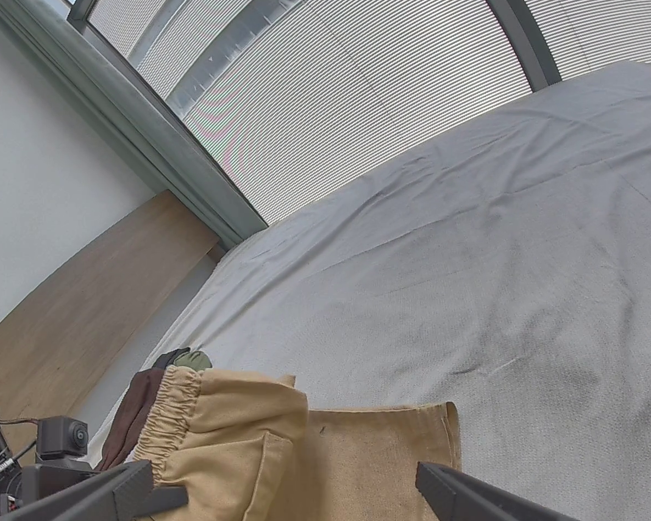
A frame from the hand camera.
Depth check: which is nearer the camera, the spot at pixel 66,360 or the spot at pixel 314,500? Tell me briefly.
Answer: The closer one is the spot at pixel 314,500.
Depth check: which is nearer the camera, the spot at pixel 239,483 or the spot at pixel 169,215? Tell me briefly.
Answer: The closer one is the spot at pixel 239,483.
Depth check: which is nearer the camera, the spot at pixel 44,408 or the spot at pixel 233,483? Tell me briefly.
Answer: The closer one is the spot at pixel 233,483.
Report the depth value at the spot at pixel 515,489. (in meters) Tell me briefly.
Answer: Estimated at 0.135 meters.
Estimate the distance that separates the spot at pixel 66,360 and the spot at pixel 314,500. (in meters) Tell me briefly.
Answer: My estimate is 0.974 meters.
how far the spot at pixel 233,483 from the spot at pixel 515,489
(in meters) Tell me briefly.
Answer: The distance is about 0.191 meters.
